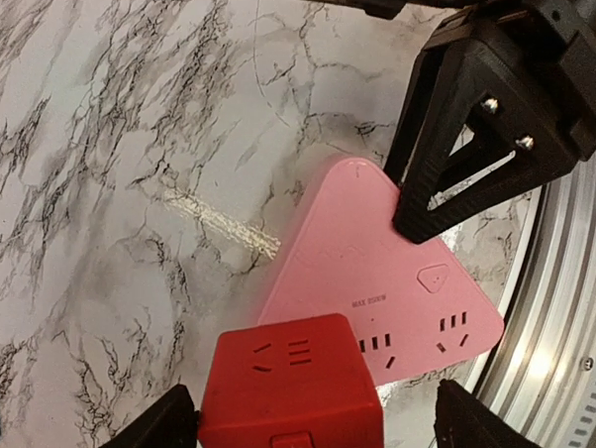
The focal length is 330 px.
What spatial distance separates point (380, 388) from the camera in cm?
18.0

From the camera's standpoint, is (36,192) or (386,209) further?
(36,192)

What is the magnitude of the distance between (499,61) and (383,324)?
0.120 m

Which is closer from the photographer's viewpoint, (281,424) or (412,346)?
(281,424)

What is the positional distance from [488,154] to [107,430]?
28.8 cm

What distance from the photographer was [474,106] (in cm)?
10.5

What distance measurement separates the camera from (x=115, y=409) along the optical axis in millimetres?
179

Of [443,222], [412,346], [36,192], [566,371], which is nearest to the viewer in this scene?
[443,222]

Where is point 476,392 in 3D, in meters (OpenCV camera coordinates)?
(0.116, 0.111, 0.178)

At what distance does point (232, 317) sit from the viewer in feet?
0.622

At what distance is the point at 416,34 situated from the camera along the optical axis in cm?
22.2

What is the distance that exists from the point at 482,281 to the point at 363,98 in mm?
144

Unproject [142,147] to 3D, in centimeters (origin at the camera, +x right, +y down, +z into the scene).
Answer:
(-10.7, -5.3, 20.9)

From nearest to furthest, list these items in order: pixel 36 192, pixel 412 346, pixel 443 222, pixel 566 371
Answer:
1. pixel 443 222
2. pixel 412 346
3. pixel 566 371
4. pixel 36 192

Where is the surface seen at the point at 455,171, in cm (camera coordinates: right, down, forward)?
(7.8, -2.6, 15.2)

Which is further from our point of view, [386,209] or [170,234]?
[170,234]

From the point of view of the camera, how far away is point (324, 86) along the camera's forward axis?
21.4 cm

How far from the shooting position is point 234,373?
112 mm

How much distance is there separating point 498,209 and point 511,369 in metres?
0.109

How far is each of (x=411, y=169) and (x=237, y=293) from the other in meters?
0.121

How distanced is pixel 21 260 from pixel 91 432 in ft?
0.455

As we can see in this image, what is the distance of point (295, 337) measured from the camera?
128mm

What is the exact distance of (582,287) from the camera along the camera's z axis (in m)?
0.185
